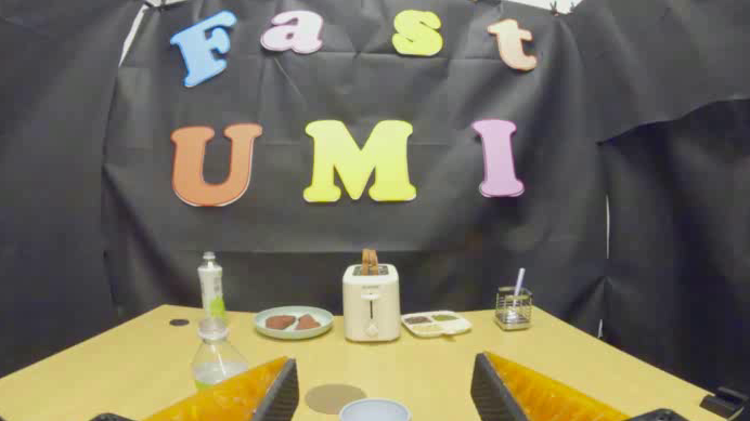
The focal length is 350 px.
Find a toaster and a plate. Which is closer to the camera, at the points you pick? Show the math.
Toaster: pixel (371, 302), depth ≈ 73.5 cm
Plate: pixel (293, 323), depth ≈ 84.2 cm
Depths: 73.5 < 84.2
Answer: toaster
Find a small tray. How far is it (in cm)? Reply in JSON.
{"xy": [436, 324], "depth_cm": 82.7}
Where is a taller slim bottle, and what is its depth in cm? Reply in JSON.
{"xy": [211, 286], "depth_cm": 77.3}
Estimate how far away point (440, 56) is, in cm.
112.0
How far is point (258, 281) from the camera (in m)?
1.013
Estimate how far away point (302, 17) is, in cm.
107.0
